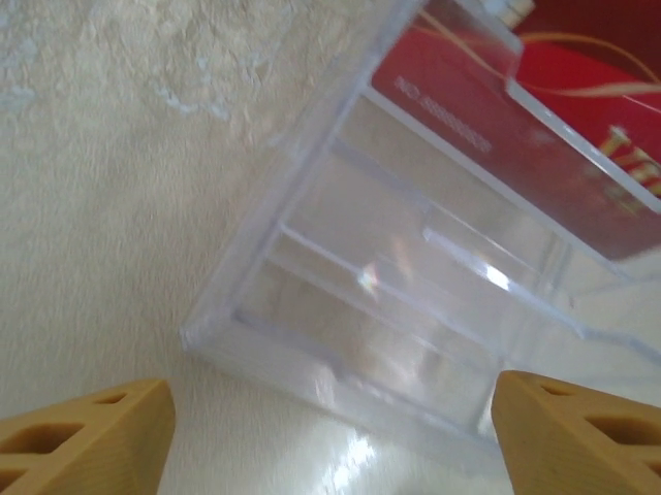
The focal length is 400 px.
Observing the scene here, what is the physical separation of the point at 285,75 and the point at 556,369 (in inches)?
5.43

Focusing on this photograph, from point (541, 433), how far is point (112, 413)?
0.264ft

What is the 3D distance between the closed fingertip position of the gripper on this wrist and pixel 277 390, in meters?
0.03

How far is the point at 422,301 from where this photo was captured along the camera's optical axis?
13.0cm

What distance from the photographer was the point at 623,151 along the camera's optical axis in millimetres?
87

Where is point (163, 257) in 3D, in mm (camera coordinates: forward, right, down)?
(108, -44, 3)

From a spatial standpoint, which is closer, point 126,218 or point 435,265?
point 126,218

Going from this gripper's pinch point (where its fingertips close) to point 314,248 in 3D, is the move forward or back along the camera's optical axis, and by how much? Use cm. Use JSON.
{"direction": "forward", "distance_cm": 2.6}

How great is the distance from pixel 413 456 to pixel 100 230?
0.377ft

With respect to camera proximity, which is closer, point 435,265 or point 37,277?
point 37,277

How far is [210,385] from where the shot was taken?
0.363 feet

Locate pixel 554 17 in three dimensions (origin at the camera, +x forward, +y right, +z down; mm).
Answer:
(70, 40, -40)

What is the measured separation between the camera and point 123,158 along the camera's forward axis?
0.10 meters

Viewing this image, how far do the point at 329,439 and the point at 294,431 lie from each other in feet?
0.04

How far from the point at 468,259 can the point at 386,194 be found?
36 mm

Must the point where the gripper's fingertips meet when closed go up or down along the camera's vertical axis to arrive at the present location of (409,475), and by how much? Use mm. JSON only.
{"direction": "down", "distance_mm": 40}

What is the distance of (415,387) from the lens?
5.07 inches

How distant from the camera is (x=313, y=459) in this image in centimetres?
11.9

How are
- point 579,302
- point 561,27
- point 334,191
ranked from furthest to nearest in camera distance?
1. point 579,302
2. point 334,191
3. point 561,27

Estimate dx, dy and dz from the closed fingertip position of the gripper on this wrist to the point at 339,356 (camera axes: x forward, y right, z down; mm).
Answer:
(28, 3, -1)

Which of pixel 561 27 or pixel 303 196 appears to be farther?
pixel 303 196

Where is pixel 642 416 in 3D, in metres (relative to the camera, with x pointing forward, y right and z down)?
(0.069, 0.055, 0.030)

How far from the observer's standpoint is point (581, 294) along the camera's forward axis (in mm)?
149

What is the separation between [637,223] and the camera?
0.335ft

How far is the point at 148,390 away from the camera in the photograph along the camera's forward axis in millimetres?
84

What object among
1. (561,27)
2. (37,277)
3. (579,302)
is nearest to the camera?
(561,27)

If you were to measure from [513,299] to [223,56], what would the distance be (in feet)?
0.40
